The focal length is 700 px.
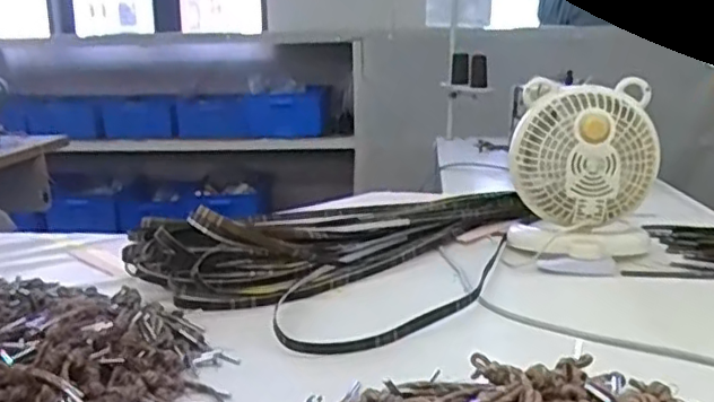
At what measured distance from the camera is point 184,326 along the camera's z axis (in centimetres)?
81.5

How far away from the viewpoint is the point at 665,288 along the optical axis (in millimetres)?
981

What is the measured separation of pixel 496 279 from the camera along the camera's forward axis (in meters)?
1.01

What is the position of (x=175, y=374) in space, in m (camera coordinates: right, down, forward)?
(-0.188, 0.180, 0.721)

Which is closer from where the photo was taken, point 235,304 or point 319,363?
point 319,363

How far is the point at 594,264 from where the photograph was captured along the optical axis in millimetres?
1051

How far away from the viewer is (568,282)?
3.332 feet

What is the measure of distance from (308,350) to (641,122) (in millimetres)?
596

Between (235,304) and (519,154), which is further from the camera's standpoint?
(519,154)

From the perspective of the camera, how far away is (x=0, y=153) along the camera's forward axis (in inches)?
87.03

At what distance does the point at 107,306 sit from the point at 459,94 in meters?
1.60

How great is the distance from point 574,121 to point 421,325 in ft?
1.29

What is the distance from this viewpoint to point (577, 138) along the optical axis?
101.4cm

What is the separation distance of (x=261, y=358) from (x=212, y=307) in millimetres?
154

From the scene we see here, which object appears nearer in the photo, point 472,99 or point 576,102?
point 576,102

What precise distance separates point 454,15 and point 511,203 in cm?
114.0

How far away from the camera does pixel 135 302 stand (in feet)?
2.53

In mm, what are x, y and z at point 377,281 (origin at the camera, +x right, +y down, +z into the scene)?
(30, 116, 1001)

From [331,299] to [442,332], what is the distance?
0.548 feet

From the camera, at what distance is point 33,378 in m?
0.61

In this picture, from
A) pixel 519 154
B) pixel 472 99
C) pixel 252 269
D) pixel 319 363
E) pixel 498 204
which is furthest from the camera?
pixel 472 99

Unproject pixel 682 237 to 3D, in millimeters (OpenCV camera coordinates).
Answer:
(543, 61, 1160)

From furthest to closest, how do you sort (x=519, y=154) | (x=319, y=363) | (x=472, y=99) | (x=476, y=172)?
(x=472, y=99), (x=476, y=172), (x=519, y=154), (x=319, y=363)
